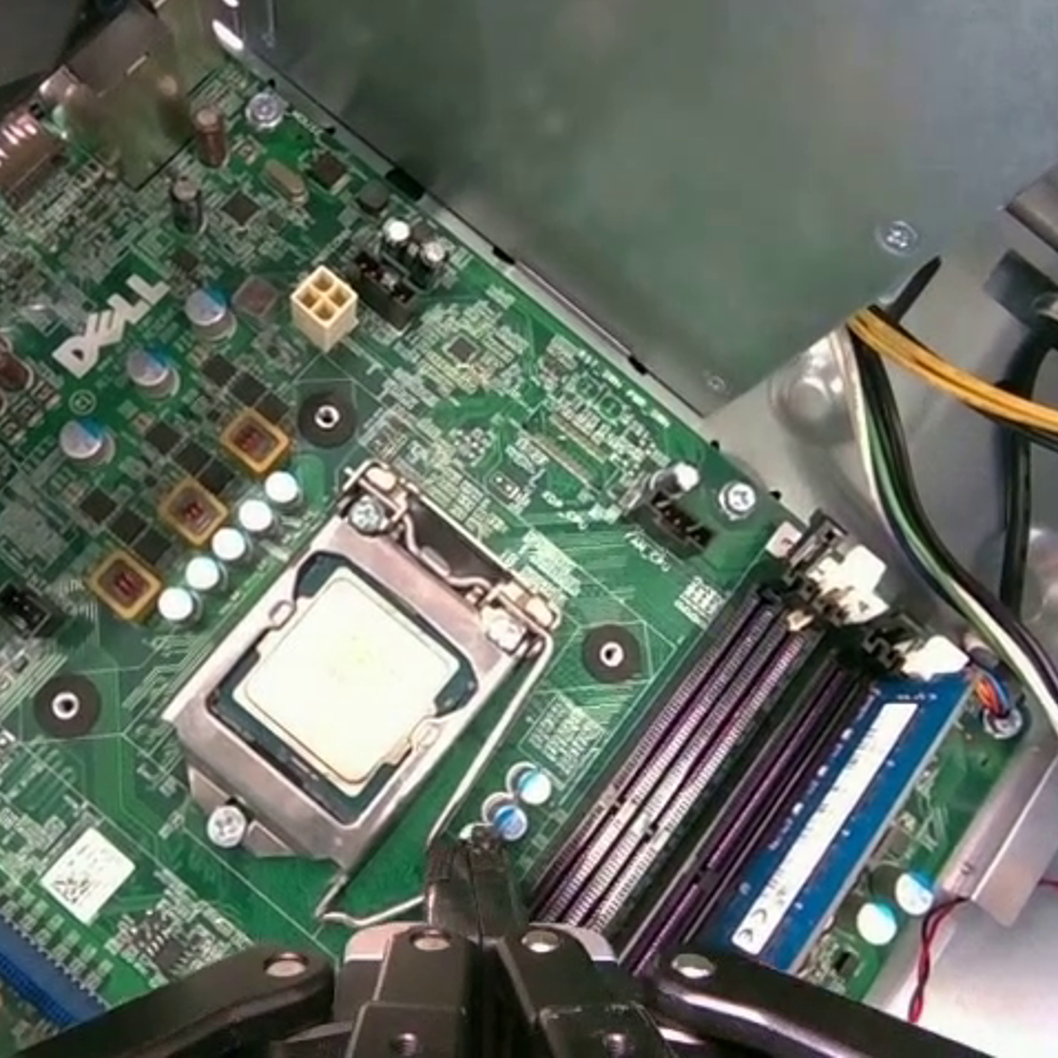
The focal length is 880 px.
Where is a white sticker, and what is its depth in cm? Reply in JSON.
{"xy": [91, 870], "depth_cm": 16.0}
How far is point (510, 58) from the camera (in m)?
0.151
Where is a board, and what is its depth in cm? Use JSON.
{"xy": [523, 432], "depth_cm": 18.5}
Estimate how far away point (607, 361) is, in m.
0.191
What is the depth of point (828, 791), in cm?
16.4
